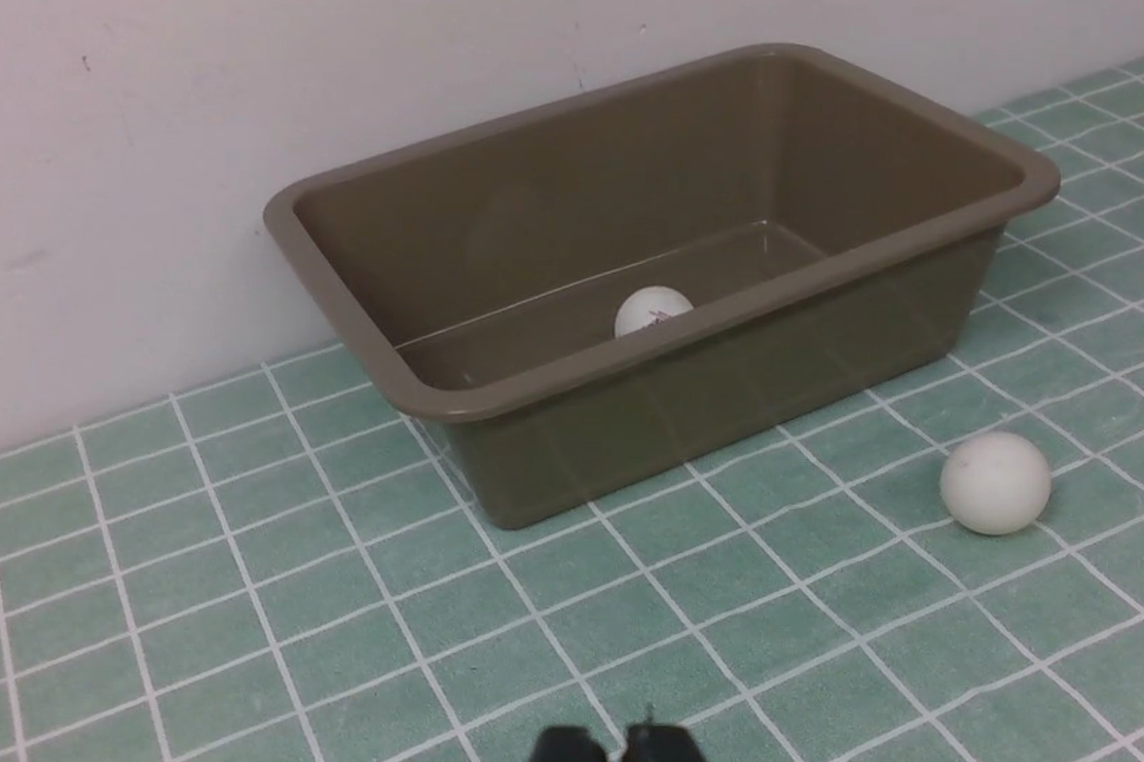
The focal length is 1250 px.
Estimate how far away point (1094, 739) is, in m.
0.419
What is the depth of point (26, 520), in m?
0.577
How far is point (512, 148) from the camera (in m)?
0.630
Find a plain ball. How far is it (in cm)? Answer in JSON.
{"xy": [995, 472], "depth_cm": 47.7}
